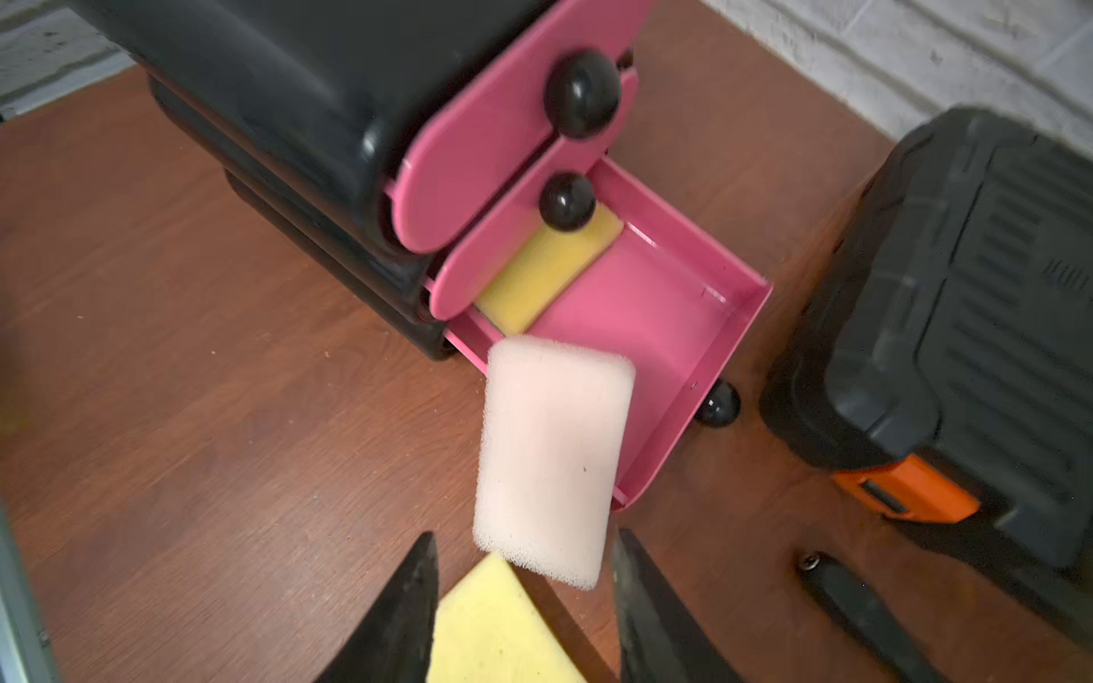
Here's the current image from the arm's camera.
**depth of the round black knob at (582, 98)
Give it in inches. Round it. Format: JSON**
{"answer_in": 6}

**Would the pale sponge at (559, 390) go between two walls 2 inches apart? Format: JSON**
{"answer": false}

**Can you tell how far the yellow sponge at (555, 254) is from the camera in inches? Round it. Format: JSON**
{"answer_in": 11}

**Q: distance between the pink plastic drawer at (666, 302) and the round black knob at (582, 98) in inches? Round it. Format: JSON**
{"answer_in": 7}

